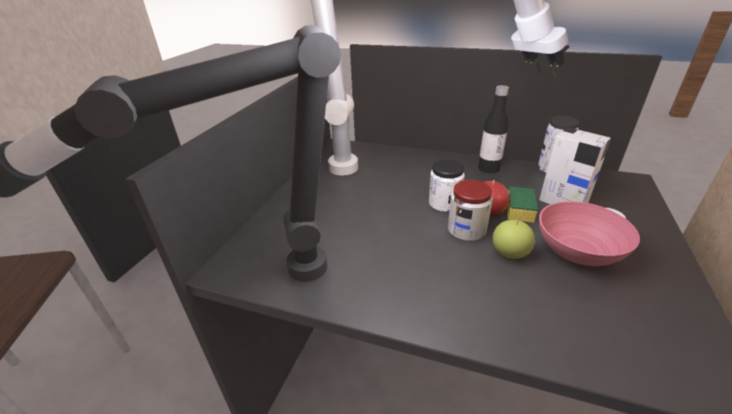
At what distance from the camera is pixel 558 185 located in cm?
89.3

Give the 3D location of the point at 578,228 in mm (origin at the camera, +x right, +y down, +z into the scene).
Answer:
(461, 46, 823)

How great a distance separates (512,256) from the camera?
747mm

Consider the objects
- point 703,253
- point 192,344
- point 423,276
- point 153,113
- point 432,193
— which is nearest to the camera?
point 153,113

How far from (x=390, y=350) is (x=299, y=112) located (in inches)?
40.38

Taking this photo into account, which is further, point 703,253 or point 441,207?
point 703,253

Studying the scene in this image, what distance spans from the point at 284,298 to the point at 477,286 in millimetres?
362

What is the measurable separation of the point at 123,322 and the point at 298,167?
4.314 feet

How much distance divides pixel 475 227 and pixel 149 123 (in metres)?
1.571

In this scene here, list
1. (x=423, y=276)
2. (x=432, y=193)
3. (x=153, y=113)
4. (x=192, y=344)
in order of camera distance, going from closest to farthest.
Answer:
(x=153, y=113) → (x=423, y=276) → (x=432, y=193) → (x=192, y=344)

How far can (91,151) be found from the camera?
148.4 centimetres

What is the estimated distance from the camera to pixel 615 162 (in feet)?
4.289

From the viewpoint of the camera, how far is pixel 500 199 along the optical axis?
0.849m

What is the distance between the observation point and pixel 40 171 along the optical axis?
495 mm

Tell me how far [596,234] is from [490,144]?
0.345m

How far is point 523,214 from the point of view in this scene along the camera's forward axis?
86.2 centimetres

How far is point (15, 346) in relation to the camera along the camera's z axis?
1.416m

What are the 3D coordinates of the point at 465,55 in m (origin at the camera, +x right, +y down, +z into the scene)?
(0.335, -0.509, 1.277)

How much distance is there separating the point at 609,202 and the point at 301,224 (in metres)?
0.754

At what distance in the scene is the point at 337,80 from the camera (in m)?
0.945

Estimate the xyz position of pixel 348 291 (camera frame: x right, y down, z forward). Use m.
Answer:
(-0.033, 0.159, 0.715)

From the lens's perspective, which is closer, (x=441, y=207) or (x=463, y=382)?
(x=441, y=207)

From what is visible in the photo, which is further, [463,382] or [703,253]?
[463,382]
